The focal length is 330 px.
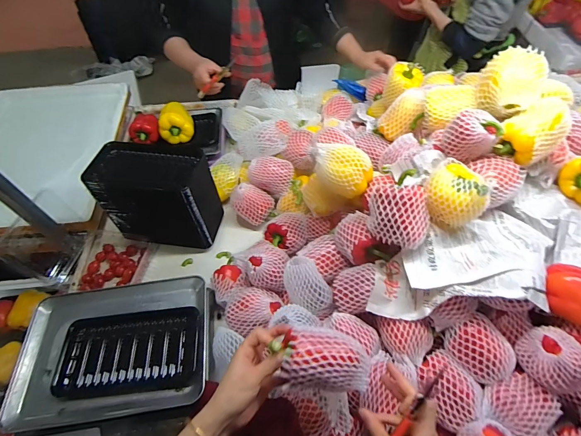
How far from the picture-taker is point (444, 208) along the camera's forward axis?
1.854 ft

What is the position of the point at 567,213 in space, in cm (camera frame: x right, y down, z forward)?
(52.5, -0.8, 63.1)

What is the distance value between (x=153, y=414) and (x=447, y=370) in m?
0.500

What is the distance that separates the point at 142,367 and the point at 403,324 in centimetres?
47.2

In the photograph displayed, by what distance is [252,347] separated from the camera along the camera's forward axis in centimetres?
46.4

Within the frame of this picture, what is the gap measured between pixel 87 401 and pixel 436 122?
0.837 meters

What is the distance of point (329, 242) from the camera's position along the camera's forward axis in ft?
2.284

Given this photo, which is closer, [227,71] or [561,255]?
[561,255]

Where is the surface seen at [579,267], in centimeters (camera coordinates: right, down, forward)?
(50.7, 8.7, 58.4)

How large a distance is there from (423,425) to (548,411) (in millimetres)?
282

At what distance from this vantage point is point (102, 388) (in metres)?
0.569

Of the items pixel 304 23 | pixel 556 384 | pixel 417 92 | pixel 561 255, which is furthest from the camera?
pixel 304 23

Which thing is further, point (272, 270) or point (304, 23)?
point (304, 23)

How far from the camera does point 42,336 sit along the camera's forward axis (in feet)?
2.036

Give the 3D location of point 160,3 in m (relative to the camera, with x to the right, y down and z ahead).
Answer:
(-0.390, -0.644, 1.003)

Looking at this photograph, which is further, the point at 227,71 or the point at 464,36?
the point at 464,36

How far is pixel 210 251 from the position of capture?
87.3cm

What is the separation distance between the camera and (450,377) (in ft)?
1.795

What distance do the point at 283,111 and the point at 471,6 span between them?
72.7 centimetres

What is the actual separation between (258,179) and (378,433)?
616 millimetres

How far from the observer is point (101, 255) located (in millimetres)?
845

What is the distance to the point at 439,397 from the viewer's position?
0.542m

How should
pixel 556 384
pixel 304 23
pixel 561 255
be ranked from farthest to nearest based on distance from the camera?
1. pixel 304 23
2. pixel 561 255
3. pixel 556 384
